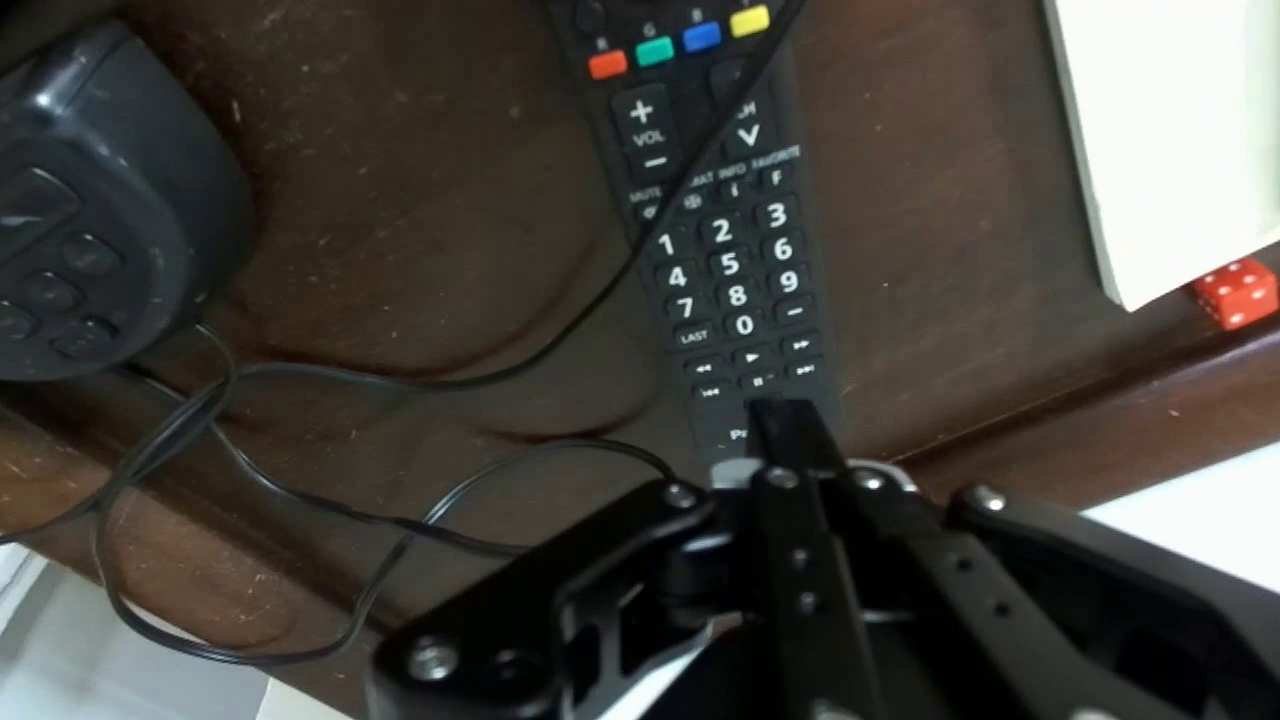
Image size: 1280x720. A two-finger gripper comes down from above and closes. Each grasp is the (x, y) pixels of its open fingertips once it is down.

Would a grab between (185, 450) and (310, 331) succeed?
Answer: No

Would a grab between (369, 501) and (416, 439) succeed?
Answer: Yes

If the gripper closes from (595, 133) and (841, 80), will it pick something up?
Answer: Yes

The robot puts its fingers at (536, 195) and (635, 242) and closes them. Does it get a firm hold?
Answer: No

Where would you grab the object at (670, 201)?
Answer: [[637, 139], [732, 192]]

